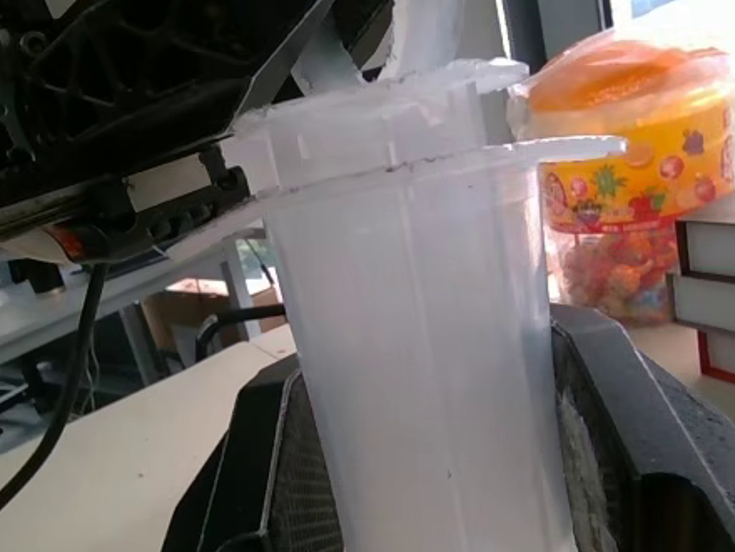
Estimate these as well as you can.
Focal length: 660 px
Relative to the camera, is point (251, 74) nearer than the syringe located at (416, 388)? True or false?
false

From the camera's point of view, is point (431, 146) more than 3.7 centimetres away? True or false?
true

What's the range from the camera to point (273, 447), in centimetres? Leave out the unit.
7.2

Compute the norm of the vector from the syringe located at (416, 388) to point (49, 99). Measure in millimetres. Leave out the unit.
80

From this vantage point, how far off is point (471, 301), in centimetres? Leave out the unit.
7.4

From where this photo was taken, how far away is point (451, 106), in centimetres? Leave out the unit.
7.2

